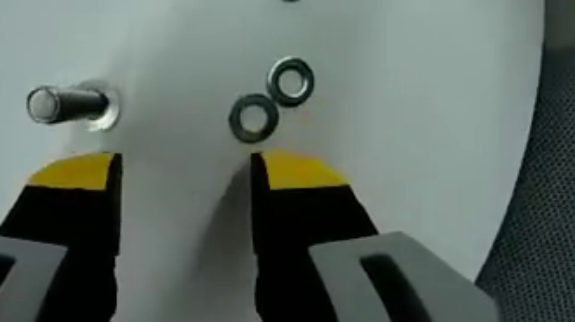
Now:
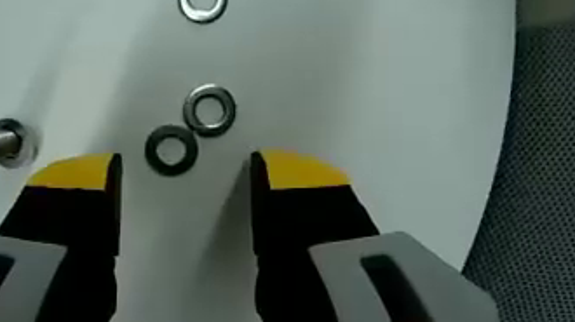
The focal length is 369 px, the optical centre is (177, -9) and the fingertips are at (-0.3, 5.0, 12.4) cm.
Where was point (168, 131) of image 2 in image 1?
[252, 98]
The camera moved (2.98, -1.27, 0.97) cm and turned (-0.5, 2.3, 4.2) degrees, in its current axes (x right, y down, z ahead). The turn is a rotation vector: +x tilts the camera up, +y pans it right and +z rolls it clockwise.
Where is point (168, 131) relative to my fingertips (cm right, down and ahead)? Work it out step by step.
Match in image 1: (252, 98)
Lens distortion: small
Without the rotation = (252, 98) rotated by (0.5, -2.3, -4.2) degrees = (244, 89)
Shift in x = 244 − 168 = 76 px
Pixels from centre = 244 − 177 = 67 px
Depth = (focal length × move right − pixels from centre × move ahead) / shift = (369 × 2.98 − 67 × 0.97) / 76 = (1099.62 − 64.99) / 76 = 1034.63 / 76 = 13.6 cm
Right of the camera ≈ -0.4 cm
Down from the camera ≈ 5.5 cm
From the fingertips = (right, down, depth) − fingertips = (-0.4, 5.5, 13.6) − (-0.3, 5.0, 12.4) = (-0.1, 0.5, 1.2) cm
Would the fingertips close on that exact spot? maybe
